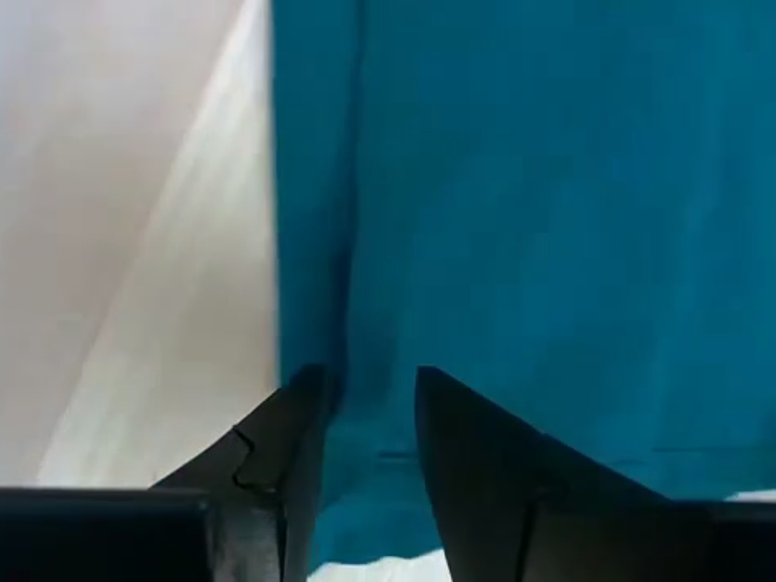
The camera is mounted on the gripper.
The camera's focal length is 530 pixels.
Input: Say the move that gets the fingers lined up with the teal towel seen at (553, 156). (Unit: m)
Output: Right 0.046 meters, up 0.044 meters
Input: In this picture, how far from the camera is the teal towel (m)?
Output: 0.126 meters
